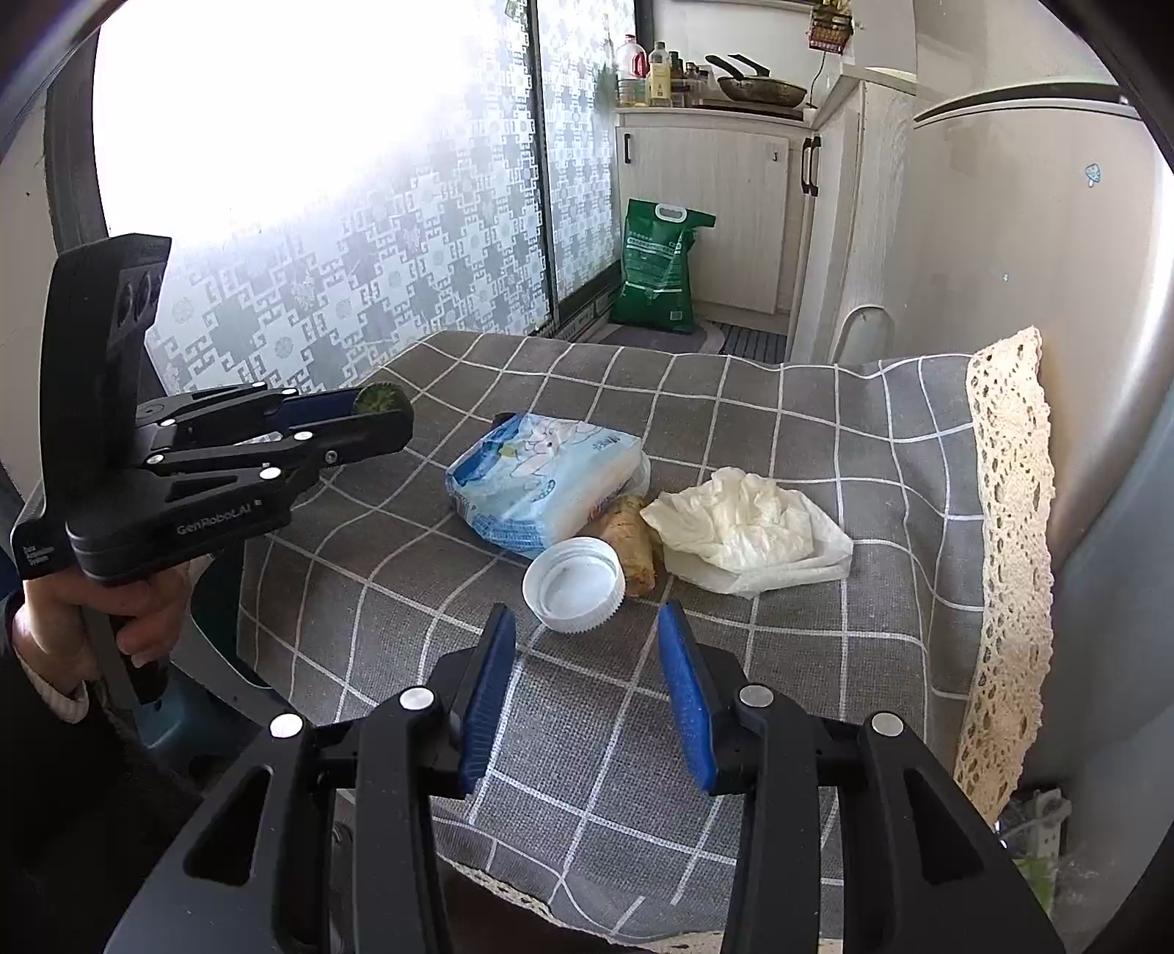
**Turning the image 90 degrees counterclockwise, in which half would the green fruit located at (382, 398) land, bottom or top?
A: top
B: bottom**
B

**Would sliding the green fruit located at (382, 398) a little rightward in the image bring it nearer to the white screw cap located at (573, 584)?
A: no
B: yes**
B

